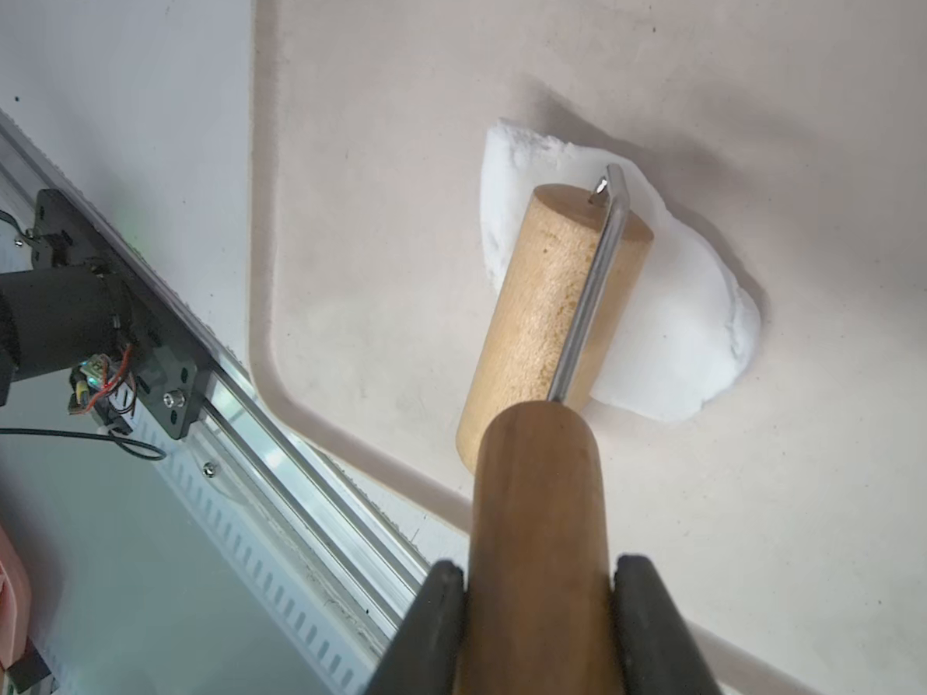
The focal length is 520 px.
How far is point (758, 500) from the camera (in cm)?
19.2
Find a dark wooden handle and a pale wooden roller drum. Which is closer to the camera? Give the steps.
Dark wooden handle: pixel (540, 670), depth ≈ 6.8 cm
Pale wooden roller drum: pixel (560, 226), depth ≈ 15.6 cm
Comparison: 6.8 < 15.6
Closer: dark wooden handle
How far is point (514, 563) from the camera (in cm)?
8.1
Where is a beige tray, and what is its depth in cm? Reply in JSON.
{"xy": [871, 9], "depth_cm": 15.3}
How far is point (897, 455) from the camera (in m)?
0.169
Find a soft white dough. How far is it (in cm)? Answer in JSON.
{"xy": [690, 323], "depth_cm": 19.1}
